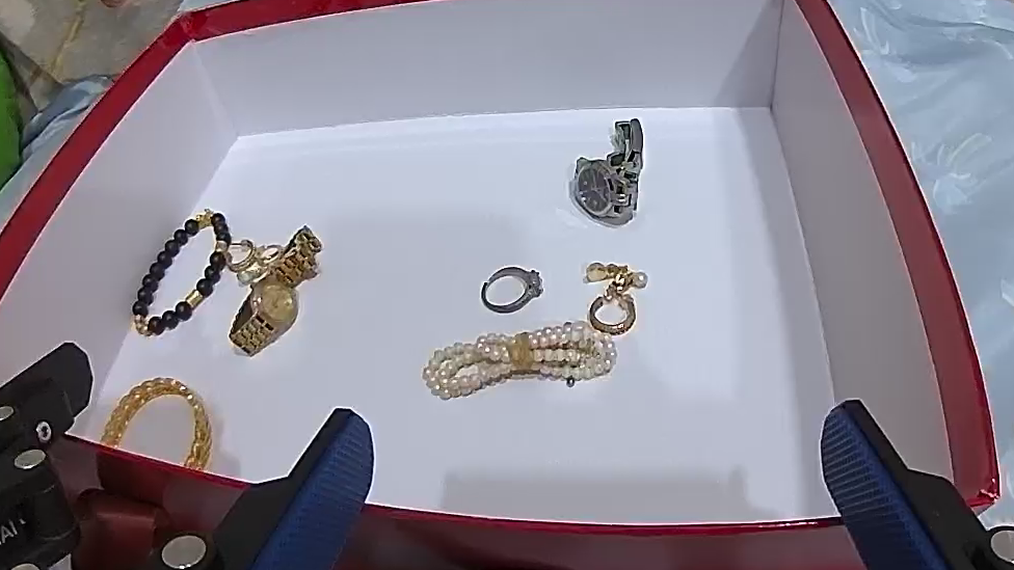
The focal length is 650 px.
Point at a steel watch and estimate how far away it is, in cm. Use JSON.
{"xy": [611, 177], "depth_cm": 28.4}
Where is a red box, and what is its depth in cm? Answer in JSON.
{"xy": [897, 216], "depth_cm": 16.4}
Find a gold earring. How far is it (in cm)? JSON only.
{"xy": [614, 301], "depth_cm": 24.9}
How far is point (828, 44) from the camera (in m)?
0.219
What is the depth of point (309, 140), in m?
0.332
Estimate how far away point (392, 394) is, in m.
0.227
